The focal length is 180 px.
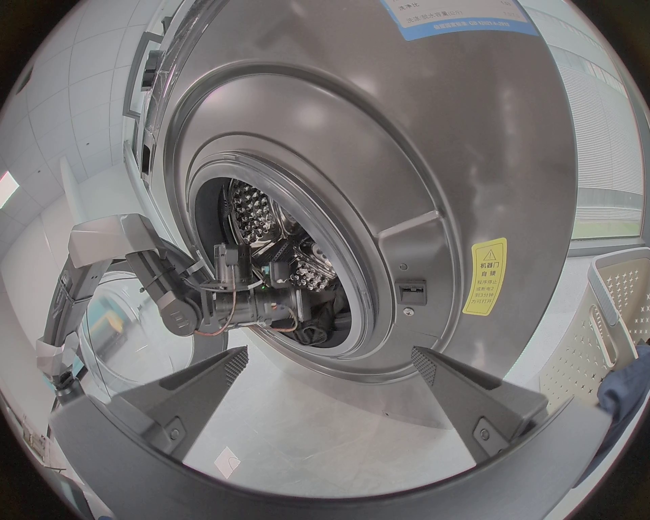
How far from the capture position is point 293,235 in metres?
0.576

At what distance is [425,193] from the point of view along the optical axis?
0.076 meters

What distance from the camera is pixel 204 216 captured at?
0.247 meters

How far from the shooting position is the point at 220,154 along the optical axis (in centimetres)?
13.0

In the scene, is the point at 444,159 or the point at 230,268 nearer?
the point at 444,159

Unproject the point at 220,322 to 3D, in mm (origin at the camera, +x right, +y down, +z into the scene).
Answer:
(-144, 86, 211)

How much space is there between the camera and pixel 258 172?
12.0cm

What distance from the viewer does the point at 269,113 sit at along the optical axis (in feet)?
0.302

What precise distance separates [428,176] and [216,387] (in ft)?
0.458

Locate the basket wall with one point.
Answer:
[603, 325]

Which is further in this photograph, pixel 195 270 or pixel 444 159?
pixel 195 270

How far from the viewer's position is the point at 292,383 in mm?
537

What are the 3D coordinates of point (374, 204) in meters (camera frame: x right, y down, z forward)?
(0.029, -0.032, 0.098)

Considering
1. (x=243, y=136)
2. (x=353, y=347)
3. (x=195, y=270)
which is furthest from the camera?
(x=195, y=270)

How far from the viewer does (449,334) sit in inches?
4.45

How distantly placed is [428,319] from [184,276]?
405 mm

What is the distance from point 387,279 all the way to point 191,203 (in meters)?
0.266

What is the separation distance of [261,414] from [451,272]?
2.293 feet
